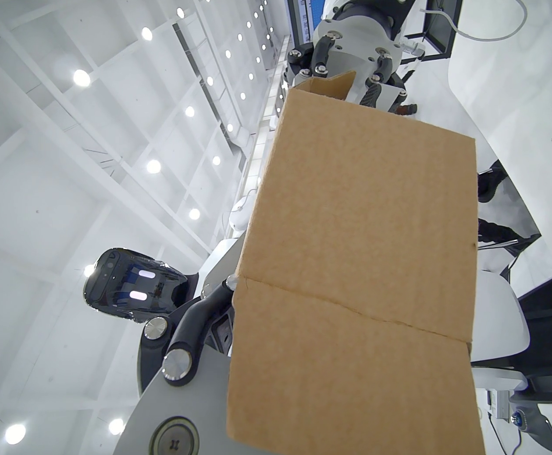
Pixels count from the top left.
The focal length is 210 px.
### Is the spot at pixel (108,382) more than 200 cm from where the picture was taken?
yes

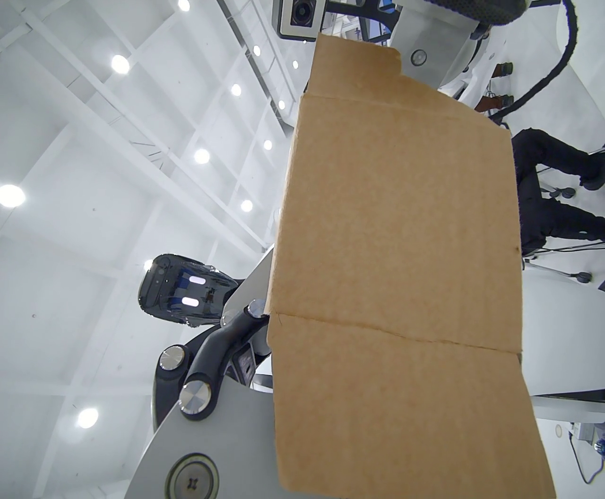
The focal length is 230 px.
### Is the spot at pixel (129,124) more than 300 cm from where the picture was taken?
yes

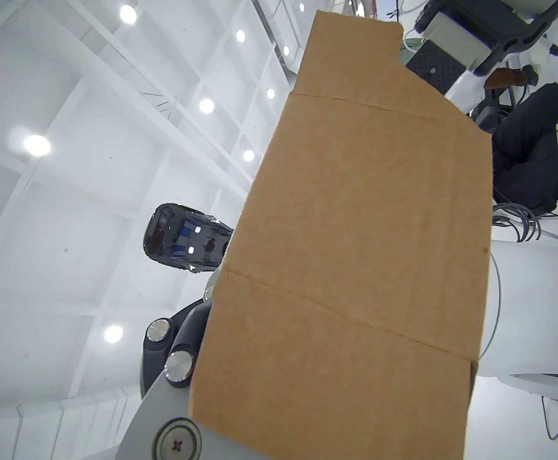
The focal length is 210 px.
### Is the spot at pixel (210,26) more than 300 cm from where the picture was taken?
yes

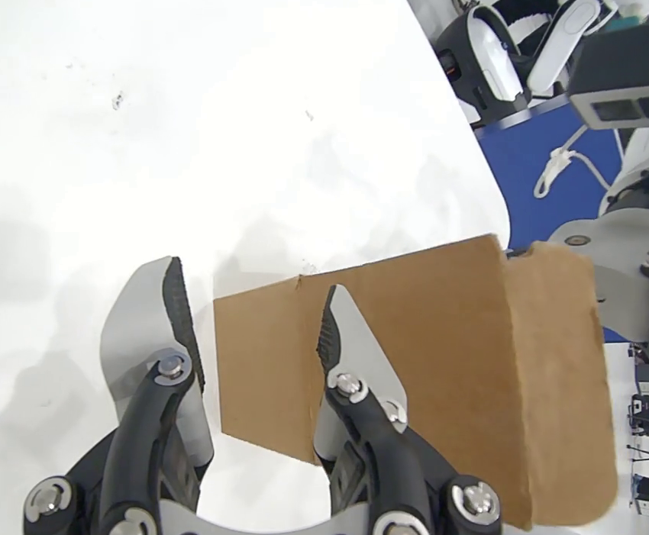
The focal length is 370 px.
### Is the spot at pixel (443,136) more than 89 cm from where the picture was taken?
no

